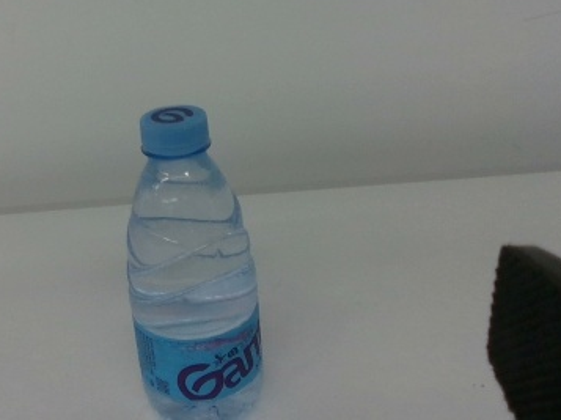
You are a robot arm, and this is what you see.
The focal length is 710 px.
The left/right displacement of the bottle relative to the tool tip is 1.1 cm left.
From where the picture was taken, the bottle is about 32.3 cm away.
